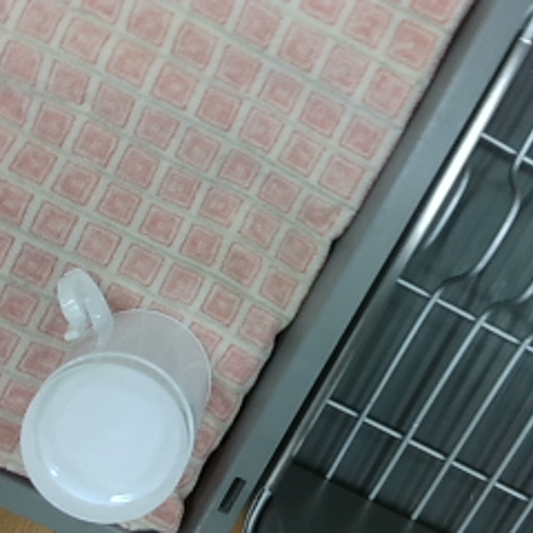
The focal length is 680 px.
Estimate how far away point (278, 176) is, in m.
0.327
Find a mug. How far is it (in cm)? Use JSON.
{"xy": [112, 423], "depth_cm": 27.0}
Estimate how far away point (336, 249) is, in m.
0.333
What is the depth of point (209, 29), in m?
0.312
